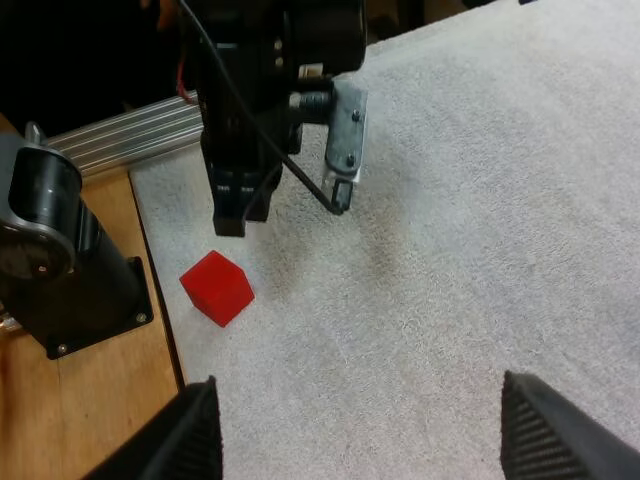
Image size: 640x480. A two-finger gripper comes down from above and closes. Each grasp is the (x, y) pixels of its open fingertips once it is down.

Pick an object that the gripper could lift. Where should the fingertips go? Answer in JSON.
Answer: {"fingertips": [[200, 325], [249, 273]]}

